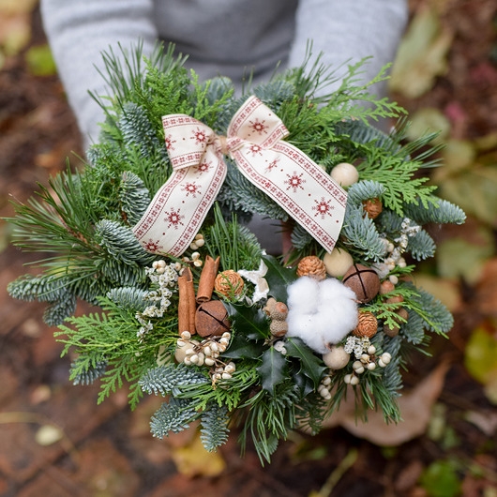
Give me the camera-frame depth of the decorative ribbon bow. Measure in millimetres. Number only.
690
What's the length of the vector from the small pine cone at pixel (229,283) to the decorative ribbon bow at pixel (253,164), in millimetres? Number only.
105
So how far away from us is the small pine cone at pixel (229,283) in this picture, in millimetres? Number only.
653
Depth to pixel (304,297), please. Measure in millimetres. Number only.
653
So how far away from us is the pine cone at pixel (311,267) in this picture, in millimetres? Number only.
668
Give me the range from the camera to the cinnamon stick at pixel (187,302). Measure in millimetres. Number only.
661
